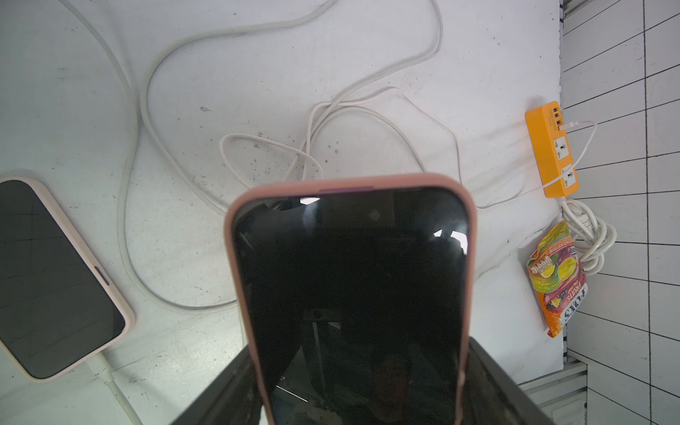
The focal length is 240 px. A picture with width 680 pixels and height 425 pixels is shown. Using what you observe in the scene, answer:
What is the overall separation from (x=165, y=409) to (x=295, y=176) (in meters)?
0.26

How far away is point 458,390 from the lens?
7.7 cm

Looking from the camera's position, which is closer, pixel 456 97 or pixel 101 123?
pixel 101 123

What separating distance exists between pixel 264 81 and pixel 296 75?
39mm

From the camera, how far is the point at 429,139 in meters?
0.35

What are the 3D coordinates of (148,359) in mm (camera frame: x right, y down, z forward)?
(-198, 132, 230)

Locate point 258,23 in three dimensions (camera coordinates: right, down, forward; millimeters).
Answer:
(-106, -202, 270)

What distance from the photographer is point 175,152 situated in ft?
0.78

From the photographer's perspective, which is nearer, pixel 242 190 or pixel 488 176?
pixel 242 190

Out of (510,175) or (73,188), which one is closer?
(73,188)

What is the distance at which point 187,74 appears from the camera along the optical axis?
0.800 feet

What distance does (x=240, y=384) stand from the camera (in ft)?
0.24

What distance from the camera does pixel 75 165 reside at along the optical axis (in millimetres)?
212

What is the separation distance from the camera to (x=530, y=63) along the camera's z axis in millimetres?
437

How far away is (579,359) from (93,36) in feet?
2.90

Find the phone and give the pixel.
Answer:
(349, 276)

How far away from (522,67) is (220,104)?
501 millimetres

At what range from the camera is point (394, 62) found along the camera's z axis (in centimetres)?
33.1
